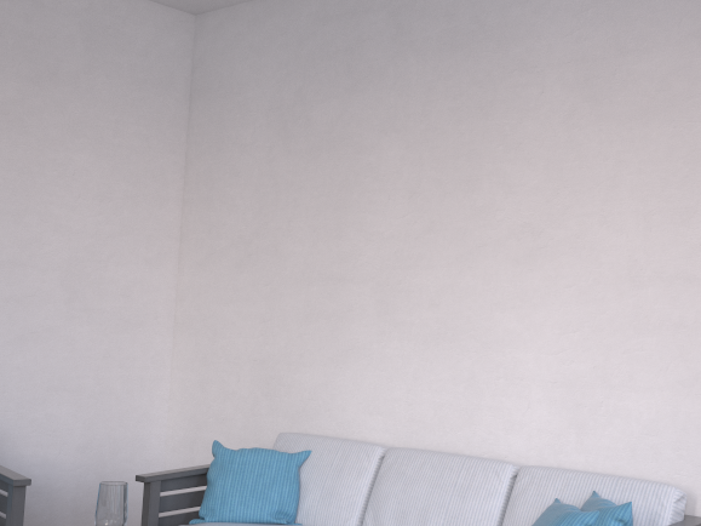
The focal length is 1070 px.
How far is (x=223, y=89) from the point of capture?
570 cm

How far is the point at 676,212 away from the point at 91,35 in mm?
3146

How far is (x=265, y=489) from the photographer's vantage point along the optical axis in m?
4.51

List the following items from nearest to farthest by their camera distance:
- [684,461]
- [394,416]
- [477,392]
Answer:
[684,461], [477,392], [394,416]

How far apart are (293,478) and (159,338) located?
4.90ft

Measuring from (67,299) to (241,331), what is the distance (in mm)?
852

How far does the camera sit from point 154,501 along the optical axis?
4460mm

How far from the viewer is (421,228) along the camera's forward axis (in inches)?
182

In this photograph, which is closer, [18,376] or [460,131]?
[460,131]

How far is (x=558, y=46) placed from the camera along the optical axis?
419 cm

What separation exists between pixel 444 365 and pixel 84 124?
2.27 metres

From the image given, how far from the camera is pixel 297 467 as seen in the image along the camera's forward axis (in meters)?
4.61

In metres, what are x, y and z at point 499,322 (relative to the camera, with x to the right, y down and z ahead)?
(0.60, 0.24, 4.28)

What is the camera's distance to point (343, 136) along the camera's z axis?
16.5 ft

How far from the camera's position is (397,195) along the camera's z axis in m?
4.74

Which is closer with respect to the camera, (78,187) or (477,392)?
(477,392)

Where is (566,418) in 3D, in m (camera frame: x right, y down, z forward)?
(0.82, 0.59, 4.01)

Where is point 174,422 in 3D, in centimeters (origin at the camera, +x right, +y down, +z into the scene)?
(-91, 83, 573)

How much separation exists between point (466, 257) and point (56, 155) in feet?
7.11

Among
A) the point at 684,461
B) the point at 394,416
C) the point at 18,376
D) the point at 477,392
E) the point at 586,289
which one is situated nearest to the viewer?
the point at 684,461

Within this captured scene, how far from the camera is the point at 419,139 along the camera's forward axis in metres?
4.68

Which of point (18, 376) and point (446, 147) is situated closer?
point (446, 147)

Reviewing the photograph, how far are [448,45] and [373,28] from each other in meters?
0.48
